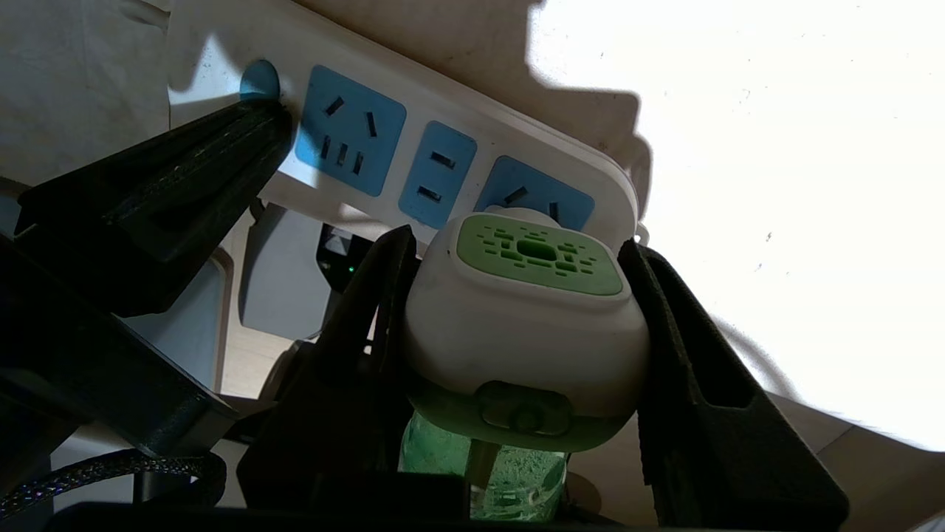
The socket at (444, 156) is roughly 2.1 cm across.
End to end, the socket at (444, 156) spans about 3.9 cm.
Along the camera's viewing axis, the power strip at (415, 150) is 17.8 cm out.
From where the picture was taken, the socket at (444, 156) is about 17.8 cm away.
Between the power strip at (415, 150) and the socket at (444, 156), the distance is 1.1 cm.
